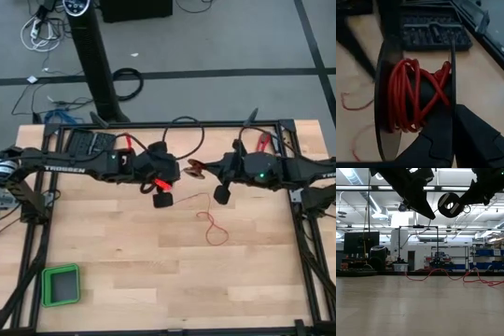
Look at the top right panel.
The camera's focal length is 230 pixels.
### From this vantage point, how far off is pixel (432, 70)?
It's about 471mm away.

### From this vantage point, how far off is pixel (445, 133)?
It's about 74mm away.

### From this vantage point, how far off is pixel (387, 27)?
It's about 177mm away.

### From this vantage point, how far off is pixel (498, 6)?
It's about 2567mm away.

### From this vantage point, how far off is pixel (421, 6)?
It's about 615mm away.

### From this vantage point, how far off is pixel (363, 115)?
It's about 380mm away.

